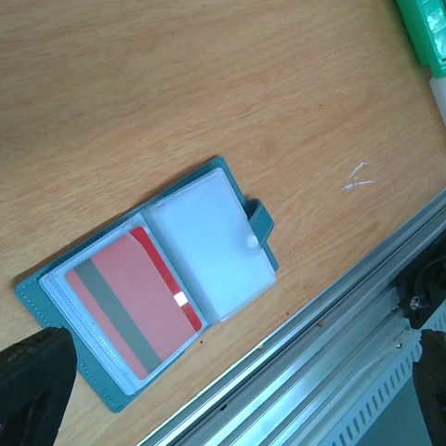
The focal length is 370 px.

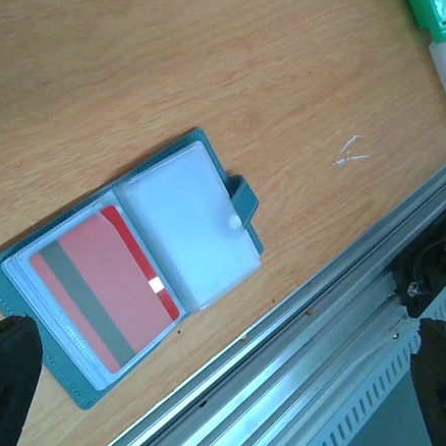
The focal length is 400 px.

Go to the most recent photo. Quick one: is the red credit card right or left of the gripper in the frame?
Left.

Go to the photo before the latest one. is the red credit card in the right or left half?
Left.

